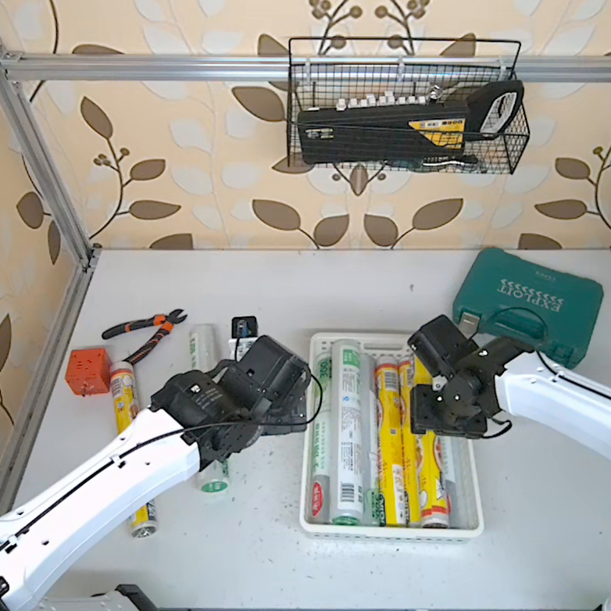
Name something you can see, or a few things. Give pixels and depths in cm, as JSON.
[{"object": "orange black pliers", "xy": [166, 322], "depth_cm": 109.5}, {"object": "red cube", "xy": [88, 371], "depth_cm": 98.2}, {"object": "black yellow tool box", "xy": [441, 122], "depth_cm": 82.3}, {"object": "green tool case", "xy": [503, 294], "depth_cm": 109.1}]
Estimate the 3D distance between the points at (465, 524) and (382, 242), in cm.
63.1
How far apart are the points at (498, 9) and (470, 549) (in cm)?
81.5
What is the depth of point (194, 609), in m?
0.808
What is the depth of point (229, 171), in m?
1.108
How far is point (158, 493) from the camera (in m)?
0.504
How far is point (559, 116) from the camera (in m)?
1.014
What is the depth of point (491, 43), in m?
0.922
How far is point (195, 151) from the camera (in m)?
1.072
